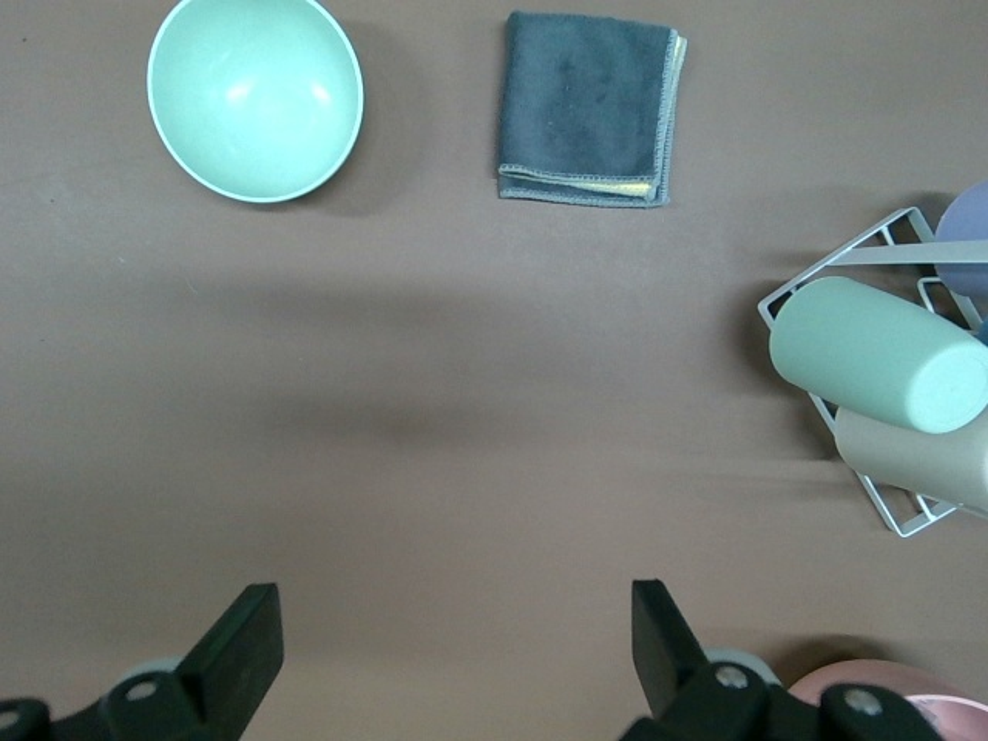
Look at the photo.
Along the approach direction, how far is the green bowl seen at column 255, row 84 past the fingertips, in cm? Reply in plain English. To be level with the green bowl, the gripper must still advance 27.8 centimeters.
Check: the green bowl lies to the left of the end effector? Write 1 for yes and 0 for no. 1
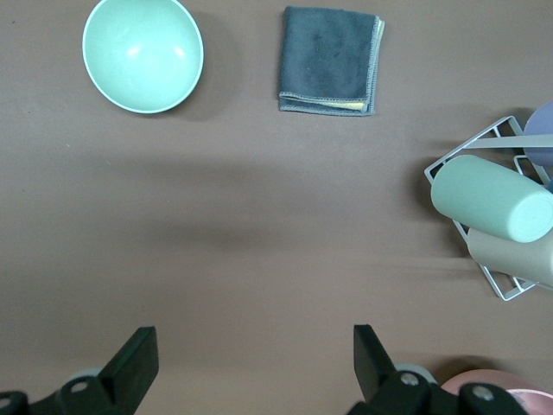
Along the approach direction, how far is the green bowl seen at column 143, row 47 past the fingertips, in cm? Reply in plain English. To be level with the green bowl, the gripper must still advance 27.8 centimeters.
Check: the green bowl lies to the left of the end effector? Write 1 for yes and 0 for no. 1
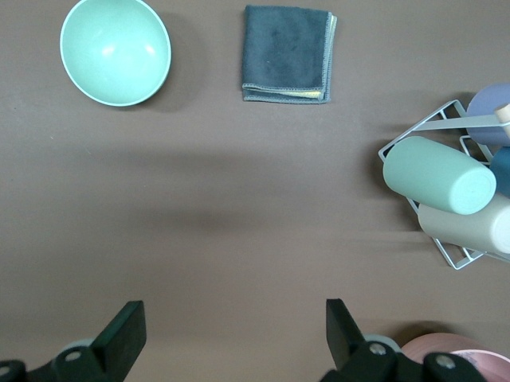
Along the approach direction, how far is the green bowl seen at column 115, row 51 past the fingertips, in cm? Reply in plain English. To be level with the green bowl, the gripper must still advance 28.3 centimeters.
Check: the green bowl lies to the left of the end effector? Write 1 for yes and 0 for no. 1
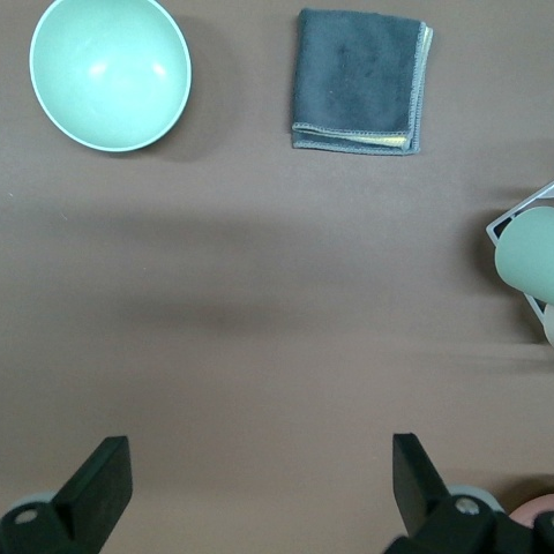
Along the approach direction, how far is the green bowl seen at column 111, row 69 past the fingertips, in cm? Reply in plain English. To be level with the green bowl, the gripper must still advance 27.9 centimeters.
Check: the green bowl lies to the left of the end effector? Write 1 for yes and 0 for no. 1
